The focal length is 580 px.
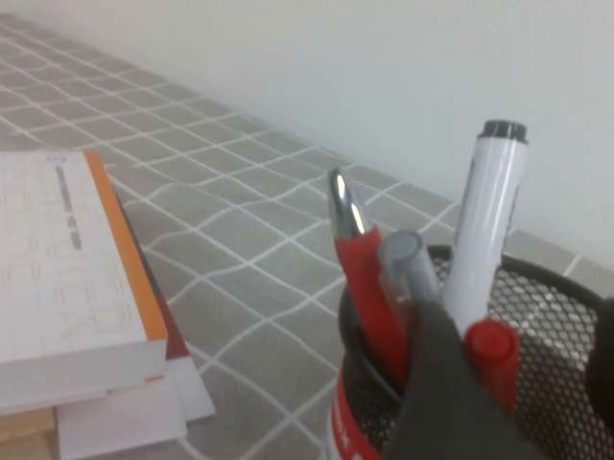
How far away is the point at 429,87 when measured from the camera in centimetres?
48.3

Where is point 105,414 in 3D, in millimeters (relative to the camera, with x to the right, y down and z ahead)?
(-80, 74, 241)

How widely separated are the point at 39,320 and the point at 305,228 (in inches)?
8.86

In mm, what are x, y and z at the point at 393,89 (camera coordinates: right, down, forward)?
(82, -128, 505)

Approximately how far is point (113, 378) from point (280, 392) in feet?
0.26

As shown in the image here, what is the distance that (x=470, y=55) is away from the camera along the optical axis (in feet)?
1.49

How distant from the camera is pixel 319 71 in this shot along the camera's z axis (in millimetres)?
546

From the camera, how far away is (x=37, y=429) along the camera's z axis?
0.23 metres

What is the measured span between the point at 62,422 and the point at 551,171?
14.75 inches

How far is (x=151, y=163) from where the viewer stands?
47.0 centimetres

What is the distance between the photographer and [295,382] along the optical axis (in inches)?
10.93

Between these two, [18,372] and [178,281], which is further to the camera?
[178,281]

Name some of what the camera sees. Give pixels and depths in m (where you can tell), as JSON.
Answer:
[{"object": "red-capped pen", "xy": [494, 356]}, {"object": "white marker", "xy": [489, 231], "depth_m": 0.157}, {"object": "holder", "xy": [552, 307]}]

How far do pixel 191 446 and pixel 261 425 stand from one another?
0.103 feet

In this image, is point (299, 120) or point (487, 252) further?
point (299, 120)

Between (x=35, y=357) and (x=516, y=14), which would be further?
(x=516, y=14)

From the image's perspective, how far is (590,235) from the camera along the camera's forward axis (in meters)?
0.44

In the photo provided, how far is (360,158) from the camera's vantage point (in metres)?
0.55
